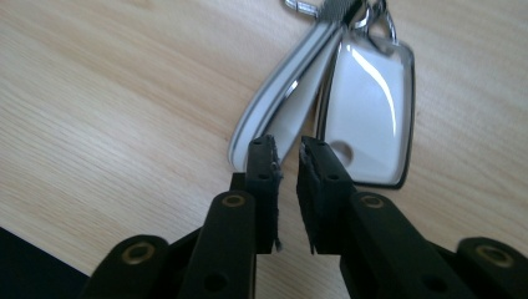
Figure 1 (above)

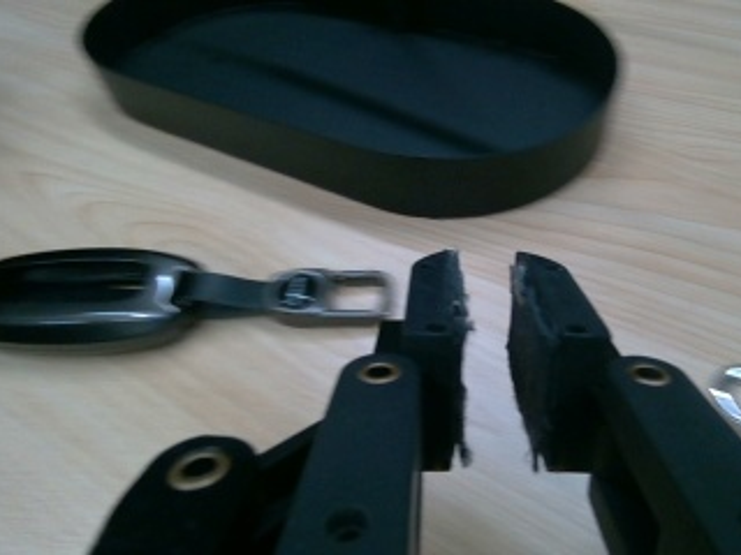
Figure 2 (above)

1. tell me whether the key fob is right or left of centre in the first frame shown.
right
